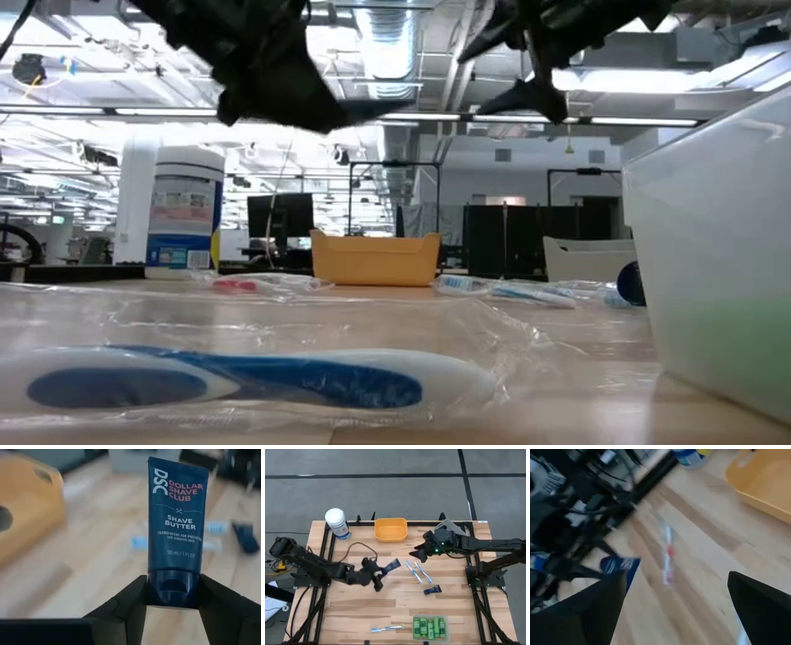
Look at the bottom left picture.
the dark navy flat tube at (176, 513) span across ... 3 cm
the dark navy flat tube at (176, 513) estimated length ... 8 cm
